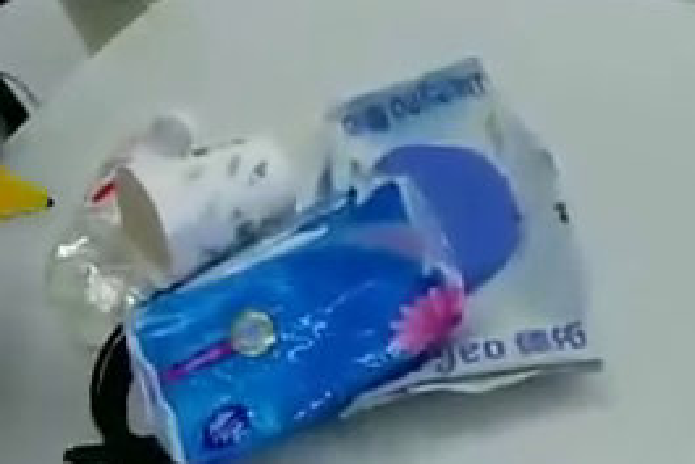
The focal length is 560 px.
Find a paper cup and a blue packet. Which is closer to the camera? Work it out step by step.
Paper cup: at (200, 205), depth ≈ 24.8 cm
Blue packet: at (258, 349), depth ≈ 21.3 cm
Comparison: 21.3 < 24.8
Answer: blue packet
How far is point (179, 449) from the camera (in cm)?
19.2
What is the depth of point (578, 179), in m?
0.280
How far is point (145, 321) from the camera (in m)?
0.200
